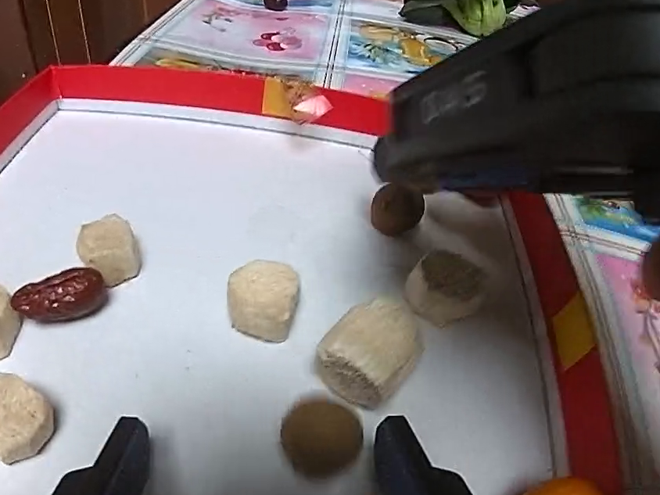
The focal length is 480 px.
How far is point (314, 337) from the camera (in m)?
0.159
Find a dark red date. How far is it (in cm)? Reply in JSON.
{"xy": [70, 294], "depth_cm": 14.9}
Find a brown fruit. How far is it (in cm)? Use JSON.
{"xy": [396, 209], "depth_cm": 18.4}
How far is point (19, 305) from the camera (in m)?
0.145
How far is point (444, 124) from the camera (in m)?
0.082
